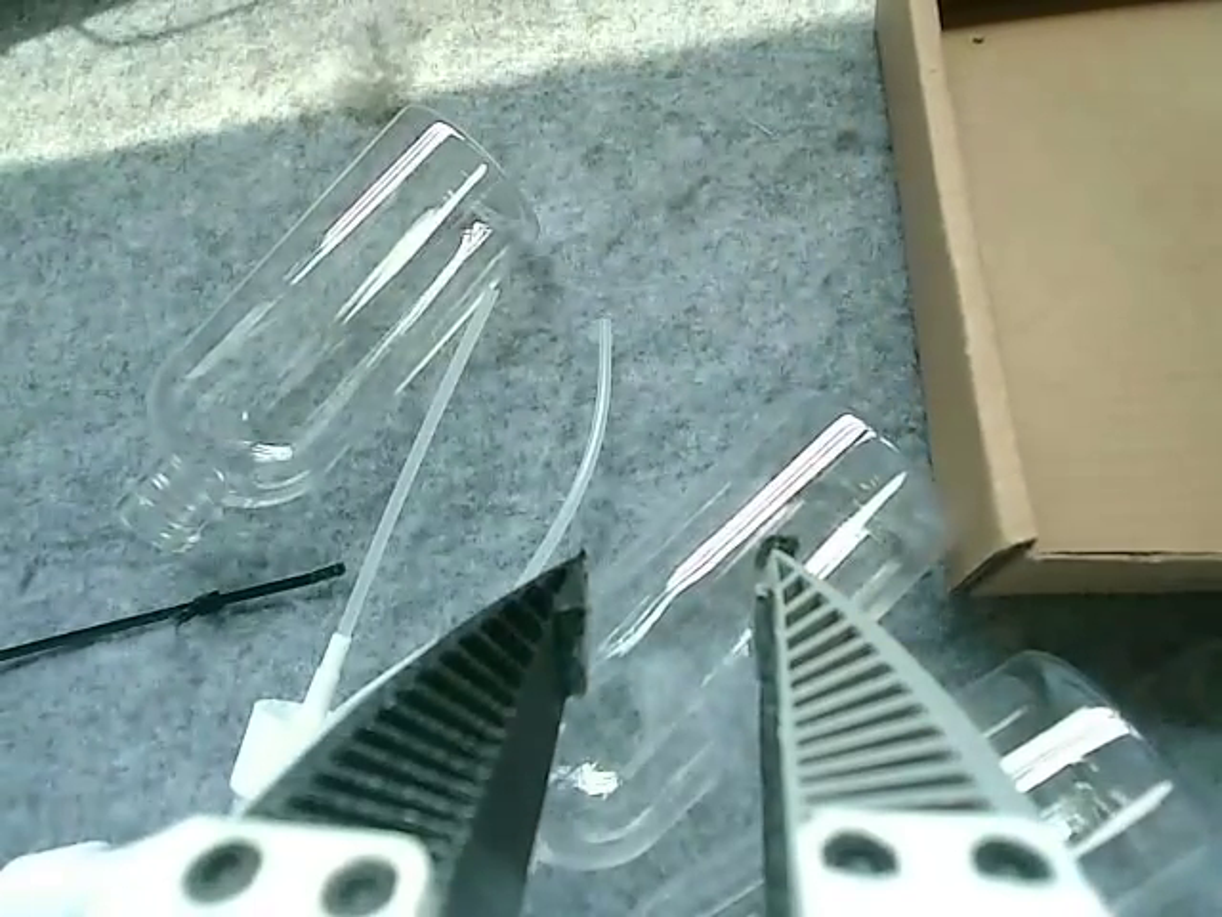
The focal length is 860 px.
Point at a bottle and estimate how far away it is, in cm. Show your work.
Position in the image: (302, 362)
Opposite edges: (139, 533), (491, 159)
Size in pixels = √((491 − 139)² + (533 − 159)²) = 514 px
Real size ≈ 12.9 cm
Depth = focal length × real size ÷ size in pixels = 860 × 12.9 ÷ 514 = 21.6 cm
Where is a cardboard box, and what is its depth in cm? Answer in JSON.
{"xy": [1058, 125], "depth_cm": 20.0}
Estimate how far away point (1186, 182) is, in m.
0.191
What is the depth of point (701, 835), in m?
0.169
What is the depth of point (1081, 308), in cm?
18.6
